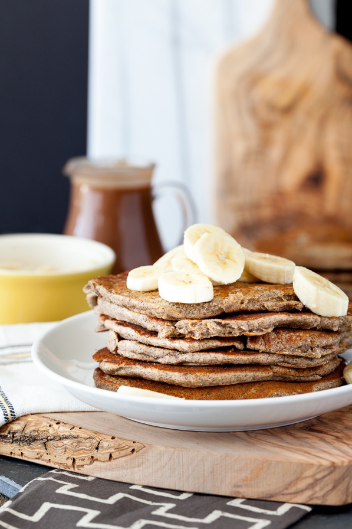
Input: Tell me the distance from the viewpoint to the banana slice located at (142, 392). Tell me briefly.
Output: The camera is 421mm from the banana slice located at (142, 392).
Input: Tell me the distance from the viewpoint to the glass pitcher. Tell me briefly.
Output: The camera is 660mm from the glass pitcher.
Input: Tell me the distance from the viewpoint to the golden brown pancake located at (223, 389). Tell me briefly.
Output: The camera is 433mm from the golden brown pancake located at (223, 389).
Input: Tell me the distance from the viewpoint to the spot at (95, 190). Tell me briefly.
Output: The camera is 661mm from the spot at (95, 190).
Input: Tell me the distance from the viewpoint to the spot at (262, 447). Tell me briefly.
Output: The camera is 422mm from the spot at (262, 447).
